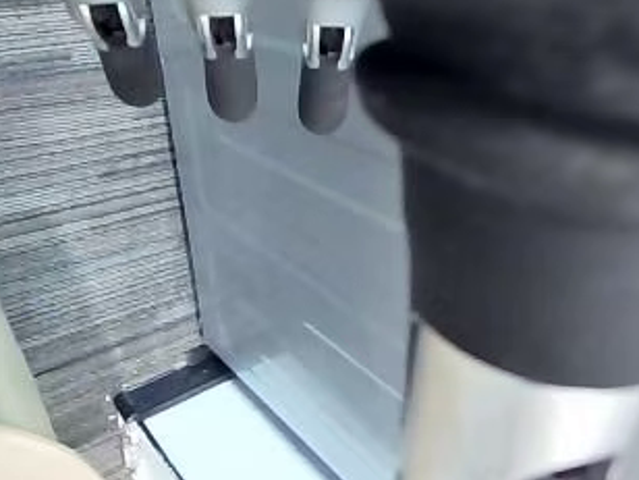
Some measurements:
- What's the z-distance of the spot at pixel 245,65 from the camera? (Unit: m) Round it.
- about 0.16 meters
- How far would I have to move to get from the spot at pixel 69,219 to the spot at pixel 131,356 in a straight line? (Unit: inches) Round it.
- about 8 inches
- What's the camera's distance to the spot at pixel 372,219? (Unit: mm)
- about 382 millimeters
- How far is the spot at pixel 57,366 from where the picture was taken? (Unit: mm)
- about 703 millimeters
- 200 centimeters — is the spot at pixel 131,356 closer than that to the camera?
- yes
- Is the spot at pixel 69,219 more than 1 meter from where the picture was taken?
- no
